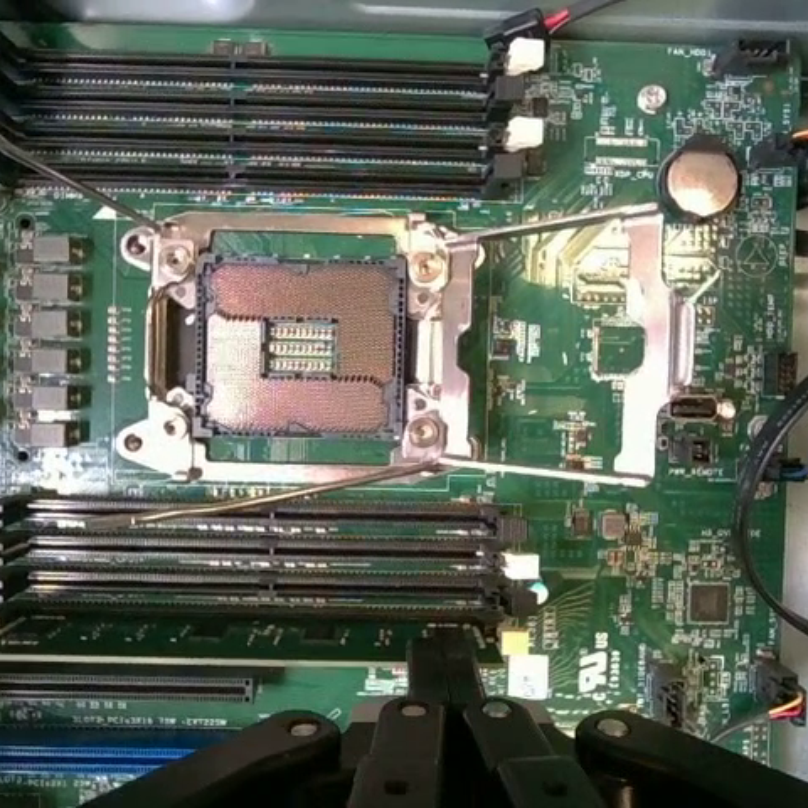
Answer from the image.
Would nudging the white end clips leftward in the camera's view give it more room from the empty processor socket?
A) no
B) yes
A
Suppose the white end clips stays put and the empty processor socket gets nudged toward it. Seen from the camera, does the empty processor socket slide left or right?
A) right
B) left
A
